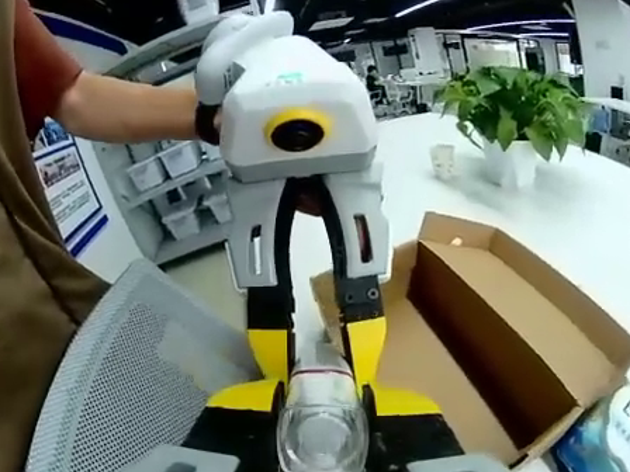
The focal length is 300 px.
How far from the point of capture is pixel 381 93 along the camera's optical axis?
523.0 centimetres

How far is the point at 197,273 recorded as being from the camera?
2.197m

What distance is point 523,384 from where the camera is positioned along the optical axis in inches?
7.79

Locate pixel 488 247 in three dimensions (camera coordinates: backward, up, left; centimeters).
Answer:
(-41.3, -1.7, -27.4)

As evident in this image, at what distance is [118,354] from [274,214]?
0.727ft

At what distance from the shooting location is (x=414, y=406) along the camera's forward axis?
0.081 meters

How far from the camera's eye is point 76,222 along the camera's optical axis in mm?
1407

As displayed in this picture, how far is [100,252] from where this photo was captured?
62.57 inches

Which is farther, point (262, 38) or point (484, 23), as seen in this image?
point (484, 23)

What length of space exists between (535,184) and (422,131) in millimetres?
755

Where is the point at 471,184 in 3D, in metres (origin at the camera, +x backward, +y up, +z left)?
(-0.673, 0.133, -0.397)

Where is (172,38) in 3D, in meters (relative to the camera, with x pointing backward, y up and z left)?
(-1.663, 1.481, 1.069)

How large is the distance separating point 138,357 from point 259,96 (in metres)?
0.274

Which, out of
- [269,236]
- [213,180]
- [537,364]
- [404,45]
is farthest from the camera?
[404,45]

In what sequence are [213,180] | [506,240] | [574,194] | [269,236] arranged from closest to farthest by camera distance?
[269,236]
[506,240]
[574,194]
[213,180]

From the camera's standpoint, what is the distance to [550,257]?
1.251ft

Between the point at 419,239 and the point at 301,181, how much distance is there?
9.70 inches

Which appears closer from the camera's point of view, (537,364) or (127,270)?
(537,364)

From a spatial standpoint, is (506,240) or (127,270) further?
(506,240)

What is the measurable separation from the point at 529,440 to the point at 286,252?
0.285 meters

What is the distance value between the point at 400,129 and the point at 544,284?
1232 mm

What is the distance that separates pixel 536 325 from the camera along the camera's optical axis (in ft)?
0.754

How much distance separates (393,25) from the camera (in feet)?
16.466
